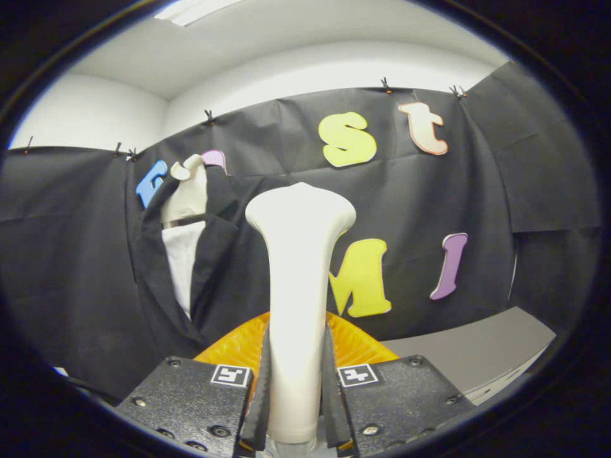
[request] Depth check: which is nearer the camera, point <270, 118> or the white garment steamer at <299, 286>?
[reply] the white garment steamer at <299, 286>
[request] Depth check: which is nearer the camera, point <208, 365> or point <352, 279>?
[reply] point <208, 365>
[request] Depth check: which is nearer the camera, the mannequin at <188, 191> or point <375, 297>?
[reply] the mannequin at <188, 191>
